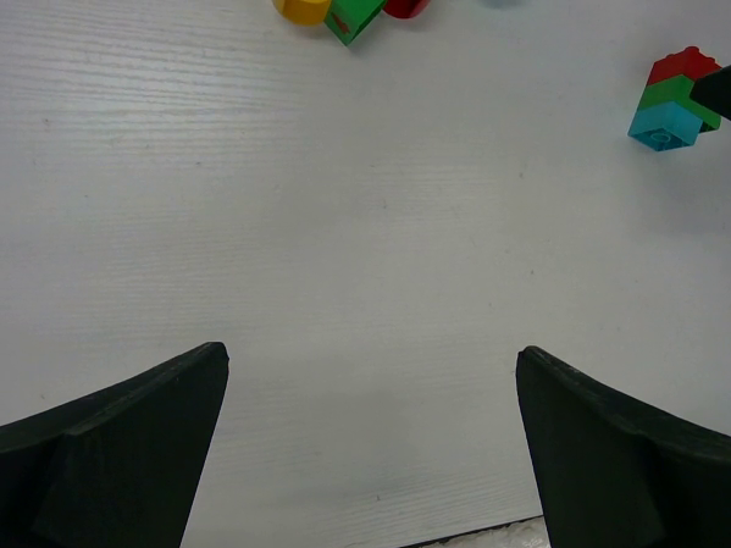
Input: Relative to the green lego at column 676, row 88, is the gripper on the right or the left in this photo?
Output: left
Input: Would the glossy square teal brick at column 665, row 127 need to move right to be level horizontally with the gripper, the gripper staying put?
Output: No.
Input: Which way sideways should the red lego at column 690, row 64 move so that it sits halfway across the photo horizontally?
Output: left
